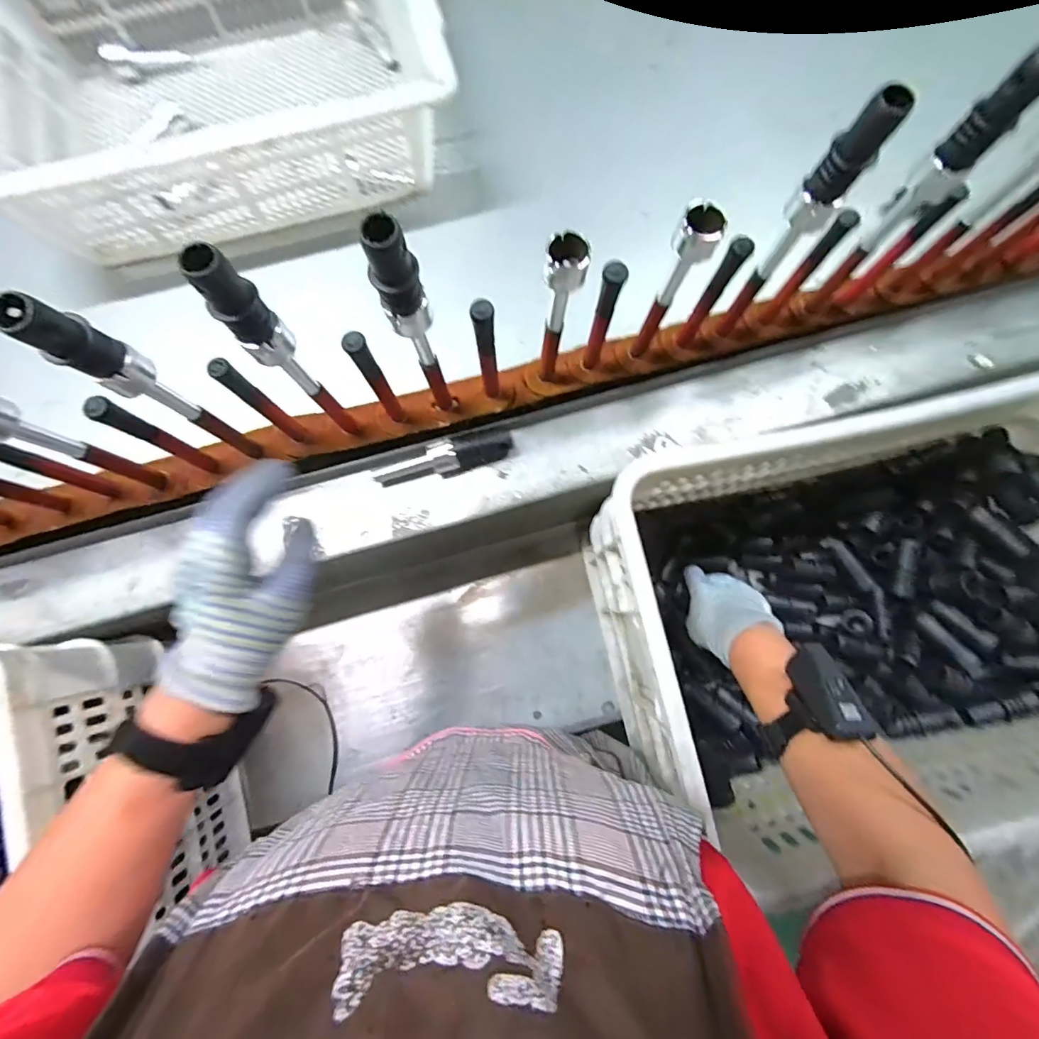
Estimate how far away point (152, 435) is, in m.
0.43
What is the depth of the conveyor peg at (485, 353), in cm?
43.4
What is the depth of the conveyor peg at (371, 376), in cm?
44.0
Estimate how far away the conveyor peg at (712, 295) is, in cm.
45.9
